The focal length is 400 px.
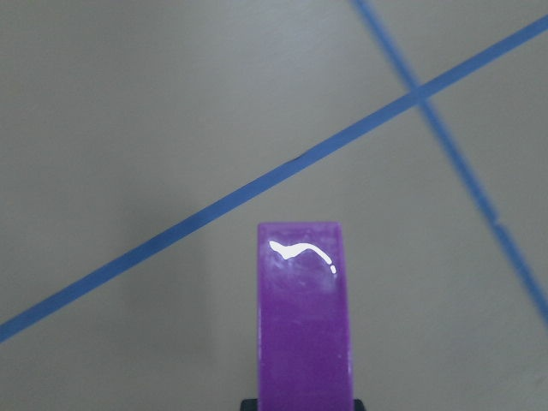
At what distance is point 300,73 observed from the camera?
0.280 metres

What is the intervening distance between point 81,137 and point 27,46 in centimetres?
7.7

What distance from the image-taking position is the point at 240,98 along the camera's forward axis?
0.277 metres

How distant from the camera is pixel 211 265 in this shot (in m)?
0.262

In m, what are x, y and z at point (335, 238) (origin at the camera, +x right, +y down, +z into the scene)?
(0.021, 0.011, 0.139)

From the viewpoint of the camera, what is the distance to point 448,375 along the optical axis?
259 millimetres

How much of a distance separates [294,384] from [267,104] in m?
0.196

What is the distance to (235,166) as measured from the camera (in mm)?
271

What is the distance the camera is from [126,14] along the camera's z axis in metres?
0.281

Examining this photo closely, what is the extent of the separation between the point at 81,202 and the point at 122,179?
31 millimetres

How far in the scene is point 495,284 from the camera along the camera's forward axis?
10.53 inches

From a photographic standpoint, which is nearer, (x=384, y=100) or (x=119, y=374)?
(x=119, y=374)

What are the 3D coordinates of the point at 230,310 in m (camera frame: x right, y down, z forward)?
(-0.028, 0.067, 0.259)

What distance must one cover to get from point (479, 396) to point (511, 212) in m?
0.124

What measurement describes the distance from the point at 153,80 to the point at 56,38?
2.97 inches

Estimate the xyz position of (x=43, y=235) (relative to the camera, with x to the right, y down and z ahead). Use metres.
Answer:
(-0.151, 0.018, 0.260)

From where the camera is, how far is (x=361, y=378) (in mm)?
257

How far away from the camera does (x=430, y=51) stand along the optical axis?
0.937 feet

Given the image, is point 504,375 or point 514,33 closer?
point 504,375

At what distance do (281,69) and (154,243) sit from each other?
0.148 metres

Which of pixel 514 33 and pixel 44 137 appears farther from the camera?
pixel 514 33
